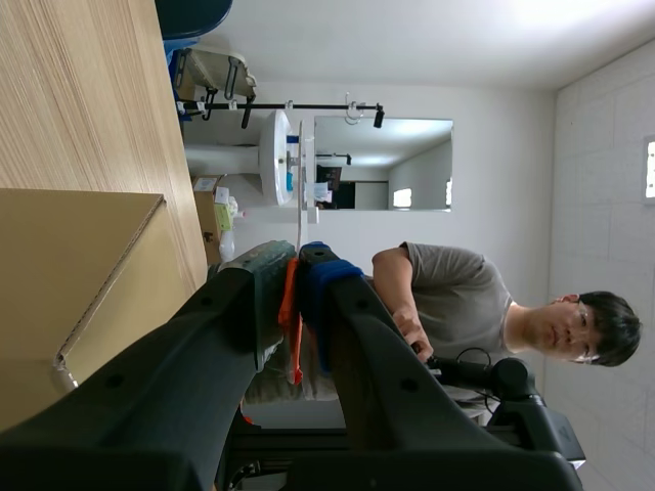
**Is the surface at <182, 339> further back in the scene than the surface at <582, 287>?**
no

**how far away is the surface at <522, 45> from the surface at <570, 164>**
roughly 0.83 metres

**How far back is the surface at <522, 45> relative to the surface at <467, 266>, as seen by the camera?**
Estimated 0.91 metres.

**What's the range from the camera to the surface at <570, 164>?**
It's 2.37 metres away.

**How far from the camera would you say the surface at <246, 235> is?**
Maybe 2.42 metres.

